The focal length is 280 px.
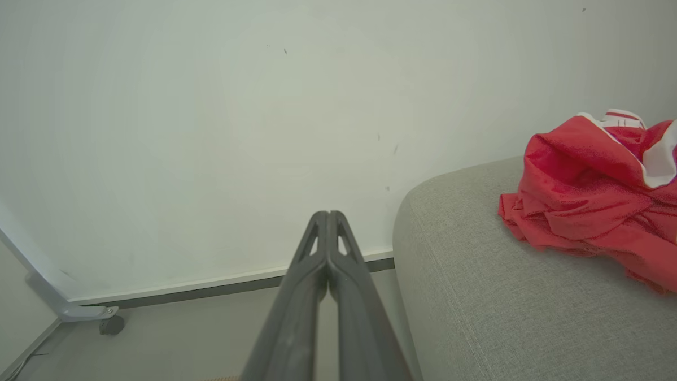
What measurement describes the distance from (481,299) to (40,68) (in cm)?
91.7

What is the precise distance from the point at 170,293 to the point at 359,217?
65.9cm

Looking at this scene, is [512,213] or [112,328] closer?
[512,213]

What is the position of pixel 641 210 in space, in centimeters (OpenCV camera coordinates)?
(25.1, 1.5, 21.6)

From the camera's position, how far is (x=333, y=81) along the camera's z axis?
57.0cm

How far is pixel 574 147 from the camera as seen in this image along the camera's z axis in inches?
9.87

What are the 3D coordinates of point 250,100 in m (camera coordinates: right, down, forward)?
(-0.183, -0.187, 0.594)

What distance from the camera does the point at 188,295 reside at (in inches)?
33.56

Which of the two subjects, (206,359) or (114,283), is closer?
(206,359)

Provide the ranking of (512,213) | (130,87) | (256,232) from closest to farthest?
(512,213) → (130,87) → (256,232)

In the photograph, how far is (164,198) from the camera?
0.706 metres

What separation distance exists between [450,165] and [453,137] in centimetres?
6.4

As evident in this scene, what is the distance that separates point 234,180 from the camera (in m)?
0.675

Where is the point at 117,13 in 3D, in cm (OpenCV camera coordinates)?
(-42.0, -33.6, 52.9)

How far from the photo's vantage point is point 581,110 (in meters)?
0.566

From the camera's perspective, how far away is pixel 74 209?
73.2 cm

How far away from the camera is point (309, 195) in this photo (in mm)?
686

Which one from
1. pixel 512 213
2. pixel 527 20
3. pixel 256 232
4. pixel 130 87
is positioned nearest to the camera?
pixel 512 213

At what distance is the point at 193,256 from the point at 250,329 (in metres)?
0.271

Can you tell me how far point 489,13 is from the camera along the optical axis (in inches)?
19.92

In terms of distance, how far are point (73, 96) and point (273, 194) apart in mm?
483

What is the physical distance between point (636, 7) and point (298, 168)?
27.89 inches

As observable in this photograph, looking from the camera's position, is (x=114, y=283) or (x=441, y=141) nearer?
(x=441, y=141)
